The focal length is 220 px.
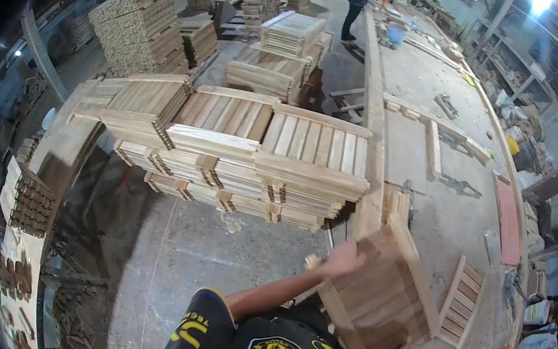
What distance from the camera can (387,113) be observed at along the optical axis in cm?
108.5

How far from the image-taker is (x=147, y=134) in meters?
0.775

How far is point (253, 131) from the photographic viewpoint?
839 millimetres

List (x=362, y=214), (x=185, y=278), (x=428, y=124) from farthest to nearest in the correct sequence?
(x=185, y=278)
(x=428, y=124)
(x=362, y=214)

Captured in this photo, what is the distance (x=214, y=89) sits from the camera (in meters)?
0.933

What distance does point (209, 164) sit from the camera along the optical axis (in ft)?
2.858

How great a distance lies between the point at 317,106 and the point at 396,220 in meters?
1.637

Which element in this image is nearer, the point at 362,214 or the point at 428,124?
the point at 362,214

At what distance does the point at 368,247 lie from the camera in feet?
1.662

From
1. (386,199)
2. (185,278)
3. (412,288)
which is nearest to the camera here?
(412,288)

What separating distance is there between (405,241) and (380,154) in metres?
0.492

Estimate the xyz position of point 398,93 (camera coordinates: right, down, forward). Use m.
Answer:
(0.746, -0.541, 1.178)

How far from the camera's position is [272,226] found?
58.11 inches

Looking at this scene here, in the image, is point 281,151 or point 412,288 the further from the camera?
point 281,151

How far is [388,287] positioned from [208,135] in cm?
79.9

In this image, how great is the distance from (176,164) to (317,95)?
5.114 ft

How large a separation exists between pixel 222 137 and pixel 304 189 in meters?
0.374

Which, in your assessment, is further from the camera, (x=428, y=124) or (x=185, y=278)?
(x=185, y=278)

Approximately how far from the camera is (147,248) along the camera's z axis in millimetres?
1318

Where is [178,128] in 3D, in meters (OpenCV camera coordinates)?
(-0.418, -0.194, 0.818)

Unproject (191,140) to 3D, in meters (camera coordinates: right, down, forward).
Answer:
(-0.352, -0.140, 0.817)

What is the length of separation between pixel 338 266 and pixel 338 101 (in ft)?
6.188

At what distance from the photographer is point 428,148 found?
99.6cm
